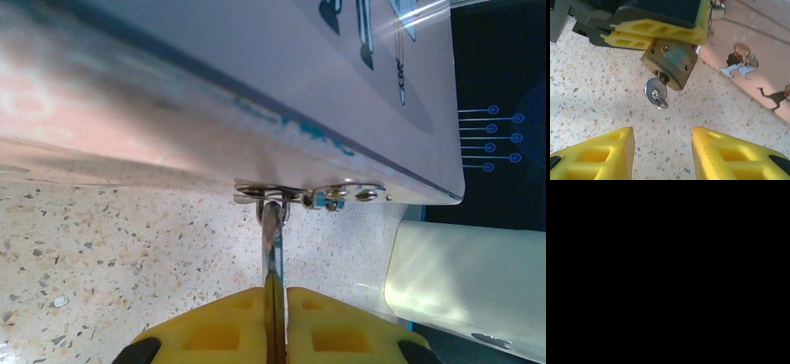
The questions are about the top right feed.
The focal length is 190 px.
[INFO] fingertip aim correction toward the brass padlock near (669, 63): right: 0 centimeters / up: 3 centimeters
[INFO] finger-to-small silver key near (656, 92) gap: 2 centimeters
